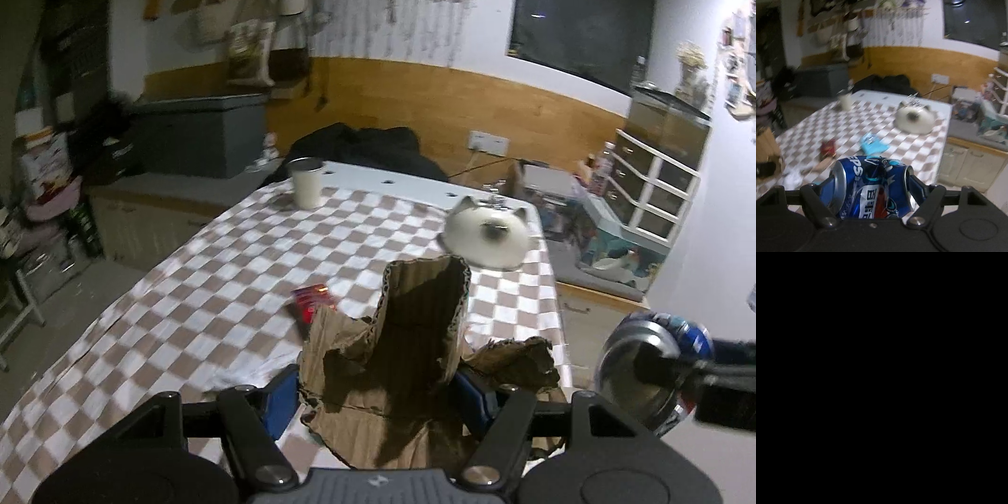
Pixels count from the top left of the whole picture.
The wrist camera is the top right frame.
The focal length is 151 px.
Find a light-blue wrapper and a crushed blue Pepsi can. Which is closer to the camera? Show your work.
Light-blue wrapper: at (873, 144), depth ≈ 50.4 cm
Crushed blue Pepsi can: at (871, 186), depth ≈ 11.8 cm
Compare the depths: 11.8 < 50.4
Answer: crushed blue Pepsi can
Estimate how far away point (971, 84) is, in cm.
116.9
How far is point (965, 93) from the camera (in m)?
1.062
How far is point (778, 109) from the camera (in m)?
2.004
